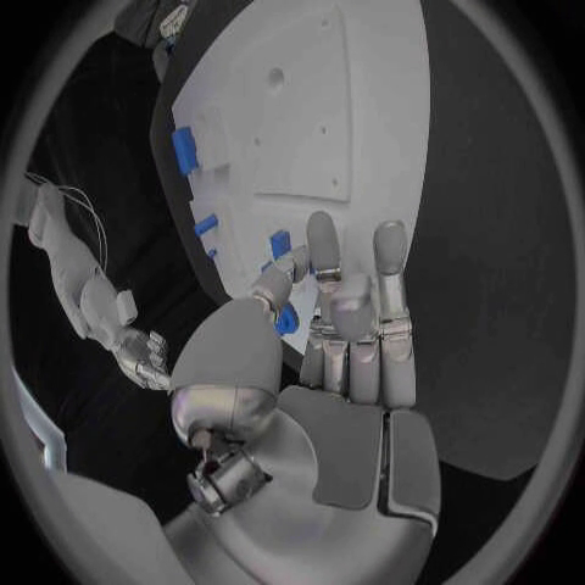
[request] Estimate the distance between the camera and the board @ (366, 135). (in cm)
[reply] 8.4 cm
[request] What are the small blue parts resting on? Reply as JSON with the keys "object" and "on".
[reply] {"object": "small blue parts", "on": "white surface"}
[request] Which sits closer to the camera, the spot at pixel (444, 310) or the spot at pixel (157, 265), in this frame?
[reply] the spot at pixel (444, 310)
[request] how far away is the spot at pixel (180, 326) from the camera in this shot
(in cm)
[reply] 87.5 cm
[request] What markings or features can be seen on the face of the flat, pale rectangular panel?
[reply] It has a larger round mark and several small dots that look like holes.
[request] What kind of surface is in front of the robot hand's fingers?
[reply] A white tabletop-like surface
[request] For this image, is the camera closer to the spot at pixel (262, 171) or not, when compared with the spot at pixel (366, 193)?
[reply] no
